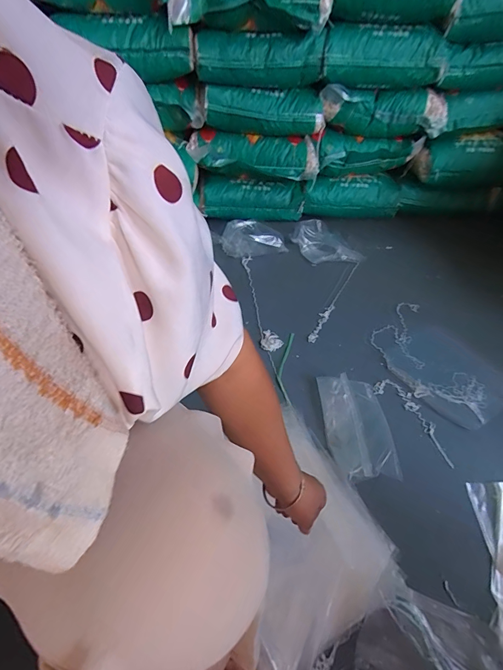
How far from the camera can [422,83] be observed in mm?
1027

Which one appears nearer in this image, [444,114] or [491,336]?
[491,336]

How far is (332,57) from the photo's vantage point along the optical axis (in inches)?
38.55

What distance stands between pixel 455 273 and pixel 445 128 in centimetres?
45.7

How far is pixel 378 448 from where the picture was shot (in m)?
0.68

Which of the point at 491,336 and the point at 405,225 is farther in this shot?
the point at 405,225

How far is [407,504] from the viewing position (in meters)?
0.62

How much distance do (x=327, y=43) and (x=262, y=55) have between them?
0.18 m

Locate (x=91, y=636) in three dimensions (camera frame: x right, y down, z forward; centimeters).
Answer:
(-7.5, 14.2, 16.6)

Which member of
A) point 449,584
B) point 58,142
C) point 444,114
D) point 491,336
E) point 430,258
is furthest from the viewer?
point 430,258

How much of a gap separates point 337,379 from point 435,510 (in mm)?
305

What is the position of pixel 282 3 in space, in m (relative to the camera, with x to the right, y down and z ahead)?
(0.079, -0.852, 0.908)

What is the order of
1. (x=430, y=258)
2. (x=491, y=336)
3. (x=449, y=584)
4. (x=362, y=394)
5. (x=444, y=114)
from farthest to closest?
(x=430, y=258)
(x=444, y=114)
(x=491, y=336)
(x=362, y=394)
(x=449, y=584)

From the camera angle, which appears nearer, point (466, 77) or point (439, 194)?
point (466, 77)

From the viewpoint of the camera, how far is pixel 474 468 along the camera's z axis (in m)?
0.68

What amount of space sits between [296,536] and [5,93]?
65.1 centimetres

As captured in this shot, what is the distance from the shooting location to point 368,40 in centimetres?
99.3

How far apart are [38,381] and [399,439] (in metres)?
0.71

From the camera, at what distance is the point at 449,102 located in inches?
42.59

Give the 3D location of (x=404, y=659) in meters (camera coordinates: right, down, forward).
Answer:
(0.206, 0.437, 0.477)

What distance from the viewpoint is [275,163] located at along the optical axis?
121.4cm

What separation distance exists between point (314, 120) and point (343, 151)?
0.14 meters

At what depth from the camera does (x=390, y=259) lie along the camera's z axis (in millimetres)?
1223
